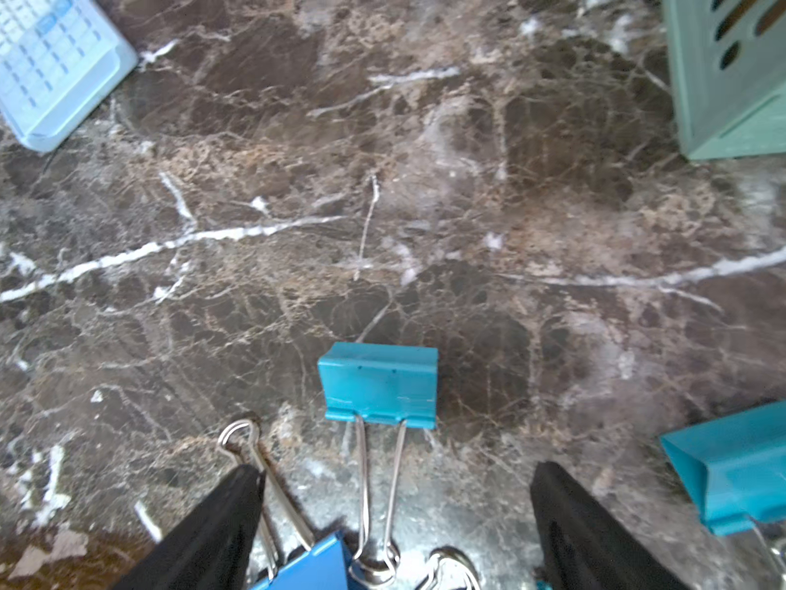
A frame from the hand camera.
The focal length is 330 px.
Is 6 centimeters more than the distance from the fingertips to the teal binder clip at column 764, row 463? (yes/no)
no
